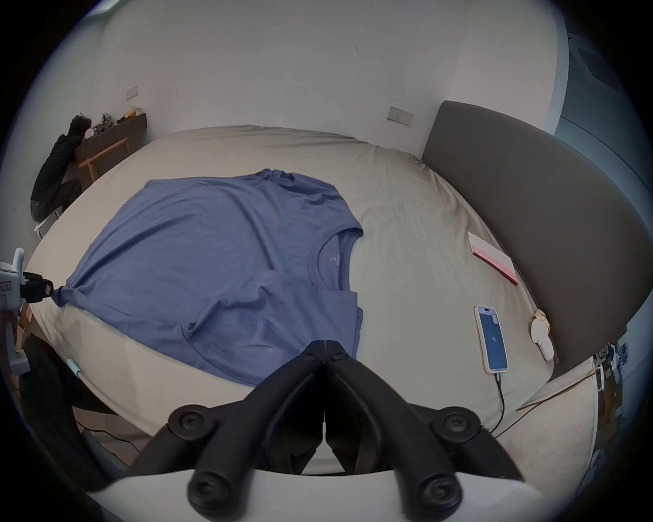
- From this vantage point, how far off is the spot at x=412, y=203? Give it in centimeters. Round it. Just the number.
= 59
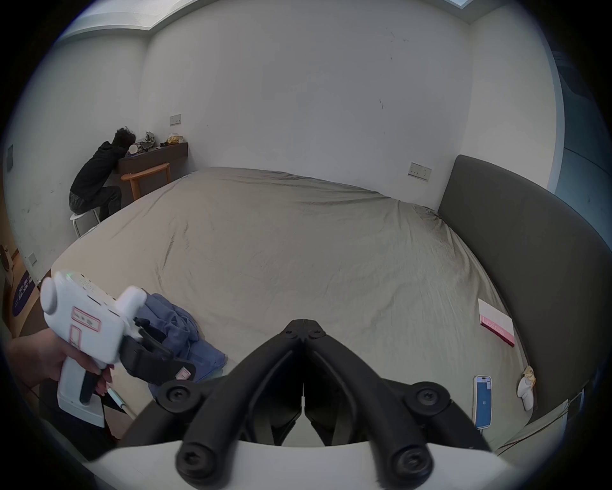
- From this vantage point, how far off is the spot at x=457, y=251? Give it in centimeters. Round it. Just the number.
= 71
